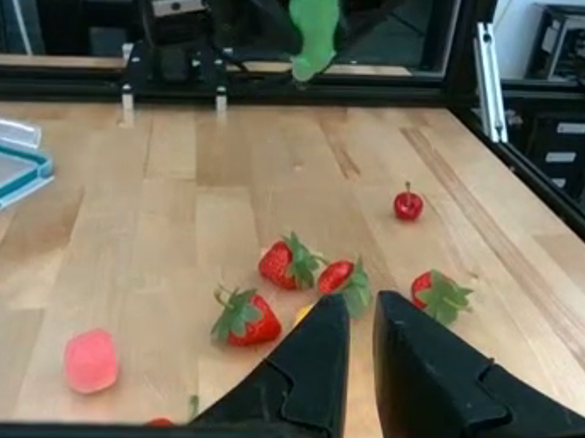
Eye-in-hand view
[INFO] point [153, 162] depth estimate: 53 cm
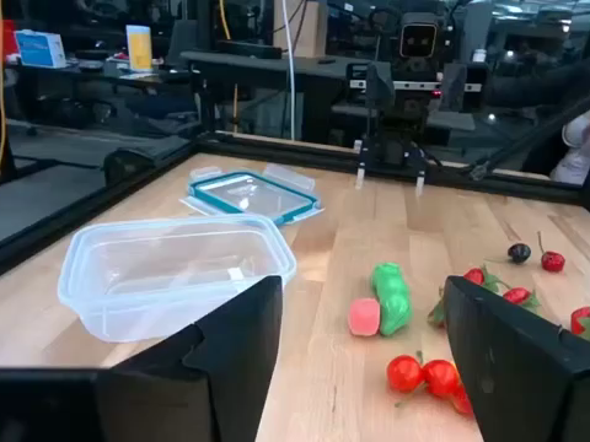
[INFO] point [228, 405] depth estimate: 7 cm
